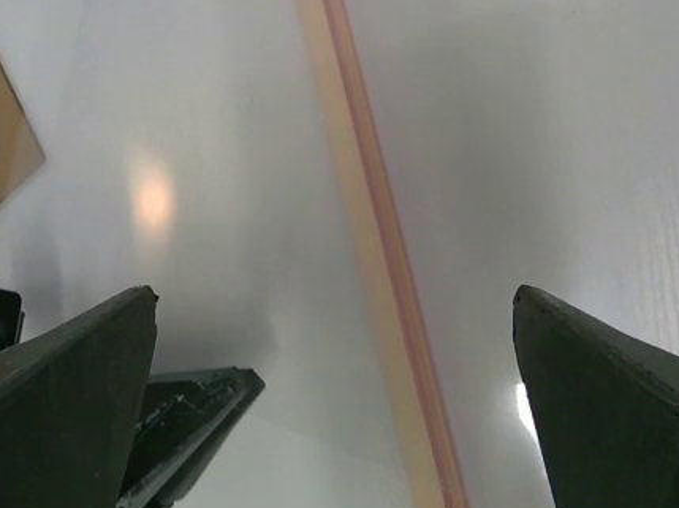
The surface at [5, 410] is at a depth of 0.08 meters.
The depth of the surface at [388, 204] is 0.32 meters.
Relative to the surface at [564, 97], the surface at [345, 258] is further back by 0.04 meters.
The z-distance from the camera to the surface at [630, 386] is 0.09 meters.
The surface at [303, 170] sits 0.33 meters from the camera.
